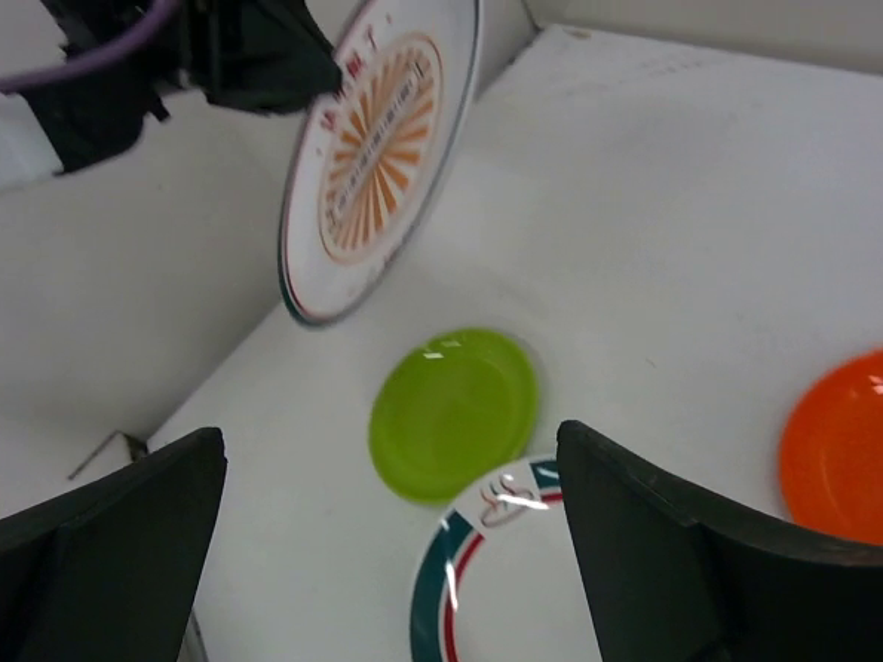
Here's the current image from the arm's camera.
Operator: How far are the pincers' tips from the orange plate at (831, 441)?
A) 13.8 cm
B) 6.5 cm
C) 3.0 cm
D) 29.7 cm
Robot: D)
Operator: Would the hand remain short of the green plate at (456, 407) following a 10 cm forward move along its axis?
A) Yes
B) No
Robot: A)
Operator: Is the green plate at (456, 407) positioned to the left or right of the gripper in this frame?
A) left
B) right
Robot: B)
